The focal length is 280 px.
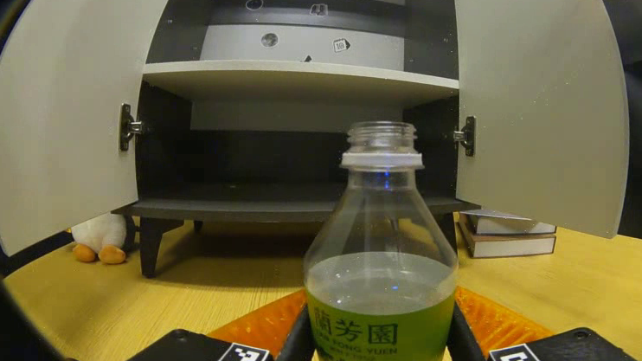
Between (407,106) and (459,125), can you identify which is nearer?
(459,125)

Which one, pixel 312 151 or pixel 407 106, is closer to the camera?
pixel 407 106

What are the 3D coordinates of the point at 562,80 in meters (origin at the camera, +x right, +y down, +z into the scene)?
(0.225, -0.111, 0.177)

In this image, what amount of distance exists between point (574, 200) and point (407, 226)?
0.222m

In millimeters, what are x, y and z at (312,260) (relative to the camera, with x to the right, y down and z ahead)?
(-4, 34, 103)

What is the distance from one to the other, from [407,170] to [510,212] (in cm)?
25.7

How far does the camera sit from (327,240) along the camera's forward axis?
102 millimetres

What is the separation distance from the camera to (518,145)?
252mm

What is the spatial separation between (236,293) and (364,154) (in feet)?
1.204

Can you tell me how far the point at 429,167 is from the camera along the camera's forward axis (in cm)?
46.0

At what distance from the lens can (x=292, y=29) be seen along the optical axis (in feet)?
1.807

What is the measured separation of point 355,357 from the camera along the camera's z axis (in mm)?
85

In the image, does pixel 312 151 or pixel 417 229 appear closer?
pixel 417 229

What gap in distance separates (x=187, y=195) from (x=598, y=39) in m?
0.560

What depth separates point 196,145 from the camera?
0.569 meters

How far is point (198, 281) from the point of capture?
0.391 meters

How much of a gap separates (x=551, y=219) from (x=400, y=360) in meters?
0.246

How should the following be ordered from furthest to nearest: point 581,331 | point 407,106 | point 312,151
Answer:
point 312,151 → point 407,106 → point 581,331

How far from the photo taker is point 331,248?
0.322 feet

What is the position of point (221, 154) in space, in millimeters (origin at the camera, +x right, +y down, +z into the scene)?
(-220, -59, 581)

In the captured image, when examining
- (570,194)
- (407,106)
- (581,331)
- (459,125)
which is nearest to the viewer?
(581,331)

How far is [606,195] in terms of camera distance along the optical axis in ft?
0.476

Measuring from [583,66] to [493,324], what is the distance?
258mm
